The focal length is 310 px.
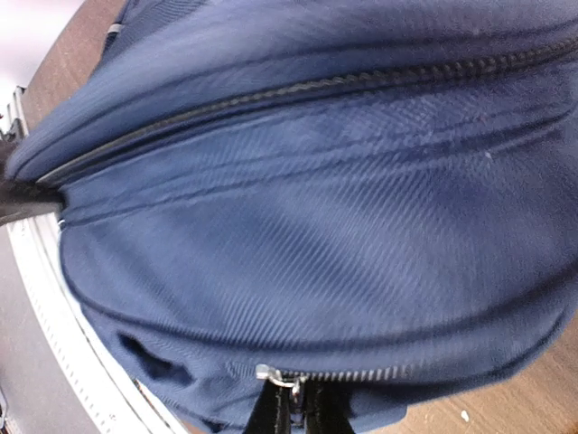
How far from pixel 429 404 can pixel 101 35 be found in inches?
21.02

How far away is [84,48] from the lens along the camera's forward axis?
12.76 inches

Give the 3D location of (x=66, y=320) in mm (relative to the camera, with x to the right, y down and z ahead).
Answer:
(-258, 120, 267)

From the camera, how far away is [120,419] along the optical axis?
0.758 feet

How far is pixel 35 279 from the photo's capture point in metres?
0.295

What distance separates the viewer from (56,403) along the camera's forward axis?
0.266 metres

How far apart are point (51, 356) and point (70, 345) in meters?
0.064

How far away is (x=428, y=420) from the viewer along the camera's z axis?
0.521ft

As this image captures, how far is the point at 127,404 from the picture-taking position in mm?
230

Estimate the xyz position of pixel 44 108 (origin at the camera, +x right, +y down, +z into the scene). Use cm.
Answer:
(-37.8, -16.1, 33.8)

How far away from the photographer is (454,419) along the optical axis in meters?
0.153

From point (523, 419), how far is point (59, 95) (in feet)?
2.024

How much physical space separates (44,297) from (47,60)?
405mm

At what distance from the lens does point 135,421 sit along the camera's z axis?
0.740 ft

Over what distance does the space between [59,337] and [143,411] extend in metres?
0.150

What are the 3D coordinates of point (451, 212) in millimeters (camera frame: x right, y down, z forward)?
(41, -1, 72)

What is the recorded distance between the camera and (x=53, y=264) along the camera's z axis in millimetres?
283
